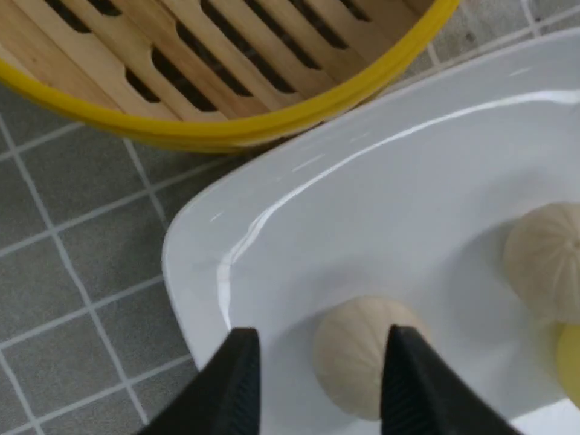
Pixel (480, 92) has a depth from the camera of 25.3 cm.
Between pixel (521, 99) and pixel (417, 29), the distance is 8.8 cm.
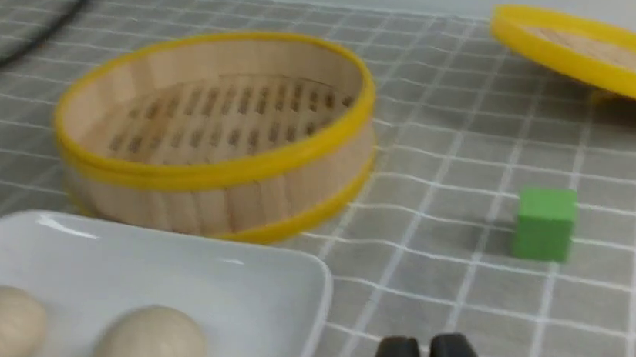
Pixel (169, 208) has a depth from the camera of 44.4 cm.
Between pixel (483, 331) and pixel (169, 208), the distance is 20.5 cm.
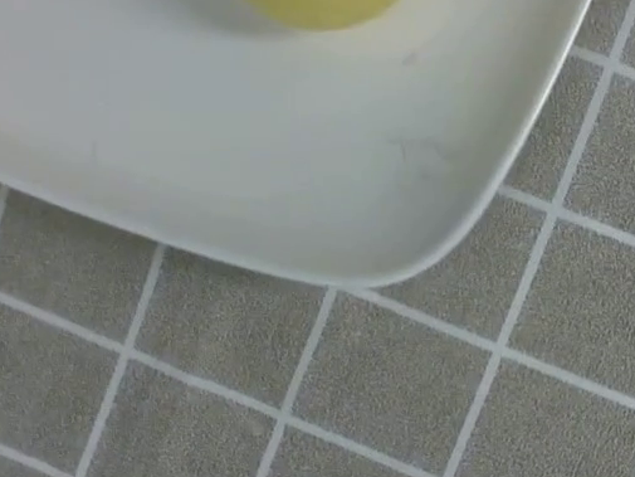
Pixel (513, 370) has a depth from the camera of 29.9 cm.
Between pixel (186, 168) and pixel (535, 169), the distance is 9.3 cm.
